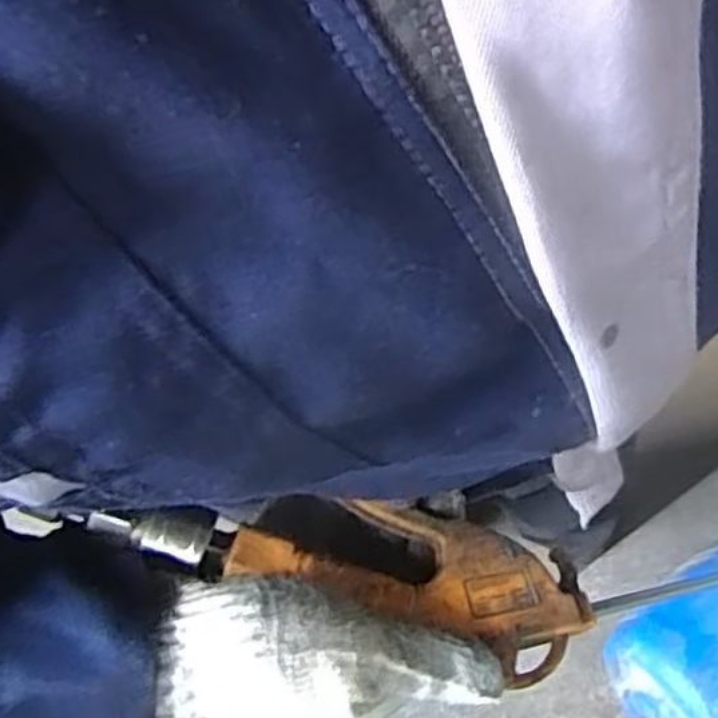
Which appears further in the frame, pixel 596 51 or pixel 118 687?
pixel 118 687

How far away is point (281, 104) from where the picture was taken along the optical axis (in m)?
0.141

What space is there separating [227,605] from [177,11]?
19.9 centimetres

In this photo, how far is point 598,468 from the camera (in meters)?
0.384

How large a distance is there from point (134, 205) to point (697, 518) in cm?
73.1

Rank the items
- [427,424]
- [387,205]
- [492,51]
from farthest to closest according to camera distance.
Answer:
1. [427,424]
2. [387,205]
3. [492,51]

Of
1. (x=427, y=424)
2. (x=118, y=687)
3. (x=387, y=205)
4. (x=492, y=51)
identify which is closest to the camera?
(x=492, y=51)

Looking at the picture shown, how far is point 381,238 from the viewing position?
0.524 ft

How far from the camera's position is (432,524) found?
1.129 feet

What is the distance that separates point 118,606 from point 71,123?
182 millimetres

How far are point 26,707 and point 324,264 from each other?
185 mm

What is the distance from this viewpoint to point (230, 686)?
282 millimetres

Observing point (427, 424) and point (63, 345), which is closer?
point (63, 345)

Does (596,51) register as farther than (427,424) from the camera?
No

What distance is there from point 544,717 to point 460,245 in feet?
2.163

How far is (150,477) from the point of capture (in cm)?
19.5

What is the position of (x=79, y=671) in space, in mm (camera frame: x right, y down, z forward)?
(-80, 91, 273)

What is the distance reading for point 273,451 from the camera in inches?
7.72

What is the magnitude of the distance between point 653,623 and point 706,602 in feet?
0.120

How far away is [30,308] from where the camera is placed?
0.517ft

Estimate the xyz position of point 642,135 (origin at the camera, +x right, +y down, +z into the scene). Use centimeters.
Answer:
(4.9, -3.8, 15.4)

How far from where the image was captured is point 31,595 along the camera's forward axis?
0.281m

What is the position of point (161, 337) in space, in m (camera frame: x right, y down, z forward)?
(-0.034, -0.004, 0.166)
